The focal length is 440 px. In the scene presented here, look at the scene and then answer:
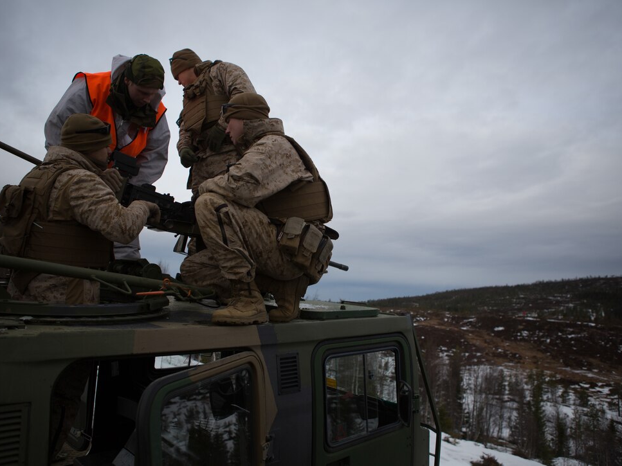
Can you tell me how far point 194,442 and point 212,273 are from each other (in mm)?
1476

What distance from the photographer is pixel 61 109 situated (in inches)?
144

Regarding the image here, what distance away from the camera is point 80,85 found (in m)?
3.72

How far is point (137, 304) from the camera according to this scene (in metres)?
2.36

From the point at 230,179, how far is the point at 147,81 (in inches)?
59.1

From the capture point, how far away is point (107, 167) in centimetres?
328

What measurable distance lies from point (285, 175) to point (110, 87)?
1985mm

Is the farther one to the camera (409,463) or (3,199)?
(409,463)

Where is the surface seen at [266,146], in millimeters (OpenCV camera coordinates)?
(-290, -563, 2868)

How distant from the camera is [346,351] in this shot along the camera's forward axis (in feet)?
9.14

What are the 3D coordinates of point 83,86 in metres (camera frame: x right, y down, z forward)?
(-1.92, -1.24, 3.71)

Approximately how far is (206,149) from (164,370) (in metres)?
2.14

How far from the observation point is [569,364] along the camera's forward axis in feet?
155

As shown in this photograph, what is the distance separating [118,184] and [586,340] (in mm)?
58257

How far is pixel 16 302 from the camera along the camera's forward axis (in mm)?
2050

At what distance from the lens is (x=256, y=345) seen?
234cm

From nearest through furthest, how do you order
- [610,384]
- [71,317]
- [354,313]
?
1. [71,317]
2. [354,313]
3. [610,384]

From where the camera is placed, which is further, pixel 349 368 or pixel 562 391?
pixel 562 391

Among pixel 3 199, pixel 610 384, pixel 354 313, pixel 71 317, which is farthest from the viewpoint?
pixel 610 384

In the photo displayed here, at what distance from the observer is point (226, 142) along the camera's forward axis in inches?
160

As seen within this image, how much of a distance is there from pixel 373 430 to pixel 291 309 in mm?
986

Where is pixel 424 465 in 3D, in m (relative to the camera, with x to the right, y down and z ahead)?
(0.84, 1.74, 3.27)
